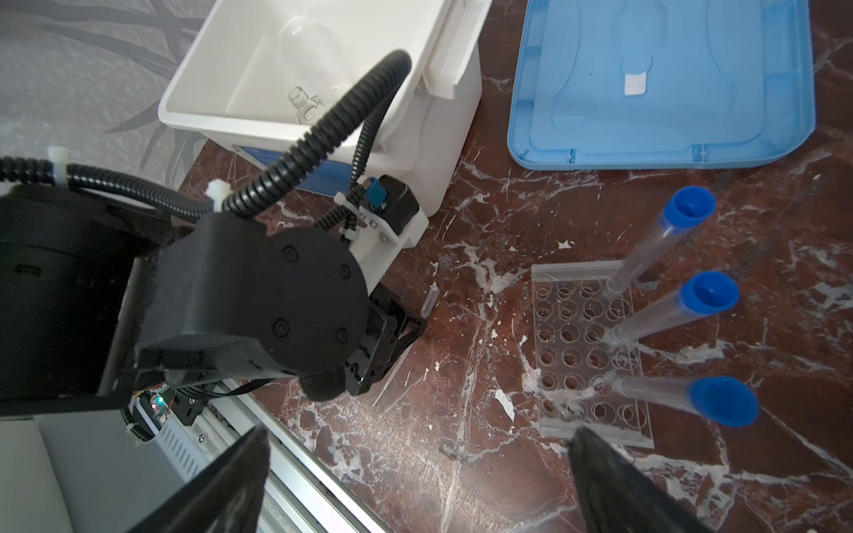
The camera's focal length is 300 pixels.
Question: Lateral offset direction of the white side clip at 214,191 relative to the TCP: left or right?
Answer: Left, I think.

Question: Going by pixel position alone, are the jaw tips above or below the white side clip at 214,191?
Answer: The jaw tips appear below the white side clip at 214,191 in the picture.

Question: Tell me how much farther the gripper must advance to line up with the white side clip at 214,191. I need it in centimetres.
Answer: Looks like 5 cm.

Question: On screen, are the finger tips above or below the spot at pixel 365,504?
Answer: In the picture, the finger tips are above the spot at pixel 365,504.

